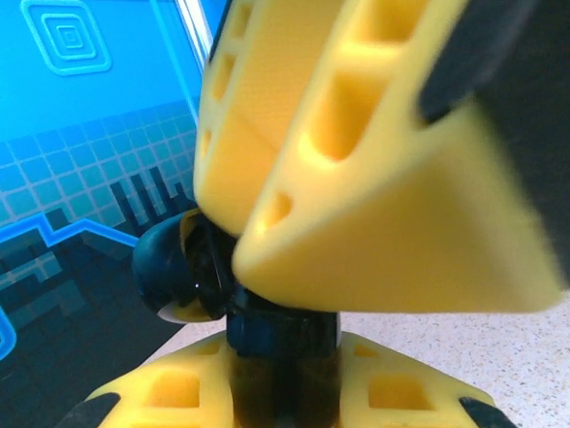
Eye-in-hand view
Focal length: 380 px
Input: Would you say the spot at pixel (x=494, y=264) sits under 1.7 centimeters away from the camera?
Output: No
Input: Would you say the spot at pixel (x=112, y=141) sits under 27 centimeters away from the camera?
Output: No
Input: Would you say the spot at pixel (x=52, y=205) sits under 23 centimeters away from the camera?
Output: No
